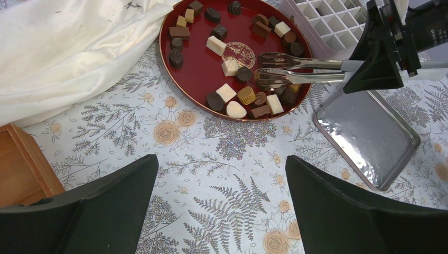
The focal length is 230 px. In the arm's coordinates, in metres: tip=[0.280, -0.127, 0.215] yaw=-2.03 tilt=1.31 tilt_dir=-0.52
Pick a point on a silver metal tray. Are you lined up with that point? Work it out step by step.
Silver metal tray: pixel (375, 140)
Spot straight below the gripper: (192, 199)
Gap right in the image ~ 0.357 m
Gap up in the image ~ 0.121 m
Image right, in the arm's axes = (cos(yaw), sin(yaw)) = (cos(-2.03), sin(-2.03)) = (-0.443, -0.896)
Image up, in the arm's axes = (-sin(yaw), cos(yaw)) = (0.896, -0.443)
Move = gap right * image right + gap up * image up = 0.357 * (-0.443, -0.896) + 0.121 * (0.896, -0.443) = (-0.050, -0.373) m
Goal = tip + move = (0.280, -0.127) + (-0.050, -0.373) = (0.230, -0.500) m
Distance to move = sqrt((-0.050)**2 + (-0.373)**2) = 0.376 m
Lined up (within 0.02 m)? 0.376 >= 0.02, so no
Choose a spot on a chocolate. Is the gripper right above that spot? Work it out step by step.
Chocolate: pixel (212, 15)
Spot straight below the gripper: (192, 199)
Gap right in the image ~ 0.016 m
Gap up in the image ~ 0.351 m
Image right, in the arm's axes = (cos(yaw), sin(yaw)) = (cos(-2.03), sin(-2.03)) = (-0.443, -0.896)
Image up, in the arm's axes = (-sin(yaw), cos(yaw)) = (0.896, -0.443)
Move = gap right * image right + gap up * image up = 0.016 * (-0.443, -0.896) + 0.351 * (0.896, -0.443) = (0.307, -0.170) m
Goal = tip + move = (0.280, -0.127) + (0.307, -0.170) = (0.587, -0.297) m
Distance to move = sqrt(0.307**2 + (-0.170)**2) = 0.351 m
Lined up (within 0.02 m)? 0.351 >= 0.02, so no
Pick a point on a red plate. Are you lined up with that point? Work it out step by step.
Red plate: pixel (199, 78)
Spot straight below the gripper: (192, 199)
Gap right in the image ~ 0.000 m
Gap up in the image ~ 0.208 m
Image right, in the arm's axes = (cos(yaw), sin(yaw)) = (cos(-2.03), sin(-2.03)) = (-0.443, -0.896)
Image up, in the arm's axes = (-sin(yaw), cos(yaw)) = (0.896, -0.443)
Move = gap right * image right + gap up * image up = 0.000 * (-0.443, -0.896) + 0.208 * (0.896, -0.443) = (0.186, -0.092) m
Goal = tip + move = (0.280, -0.127) + (0.186, -0.092) = (0.466, -0.219) m
Distance to move = sqrt(0.186**2 + (-0.092)**2) = 0.208 m
Lined up (within 0.02 m)? 0.208 >= 0.02, so no
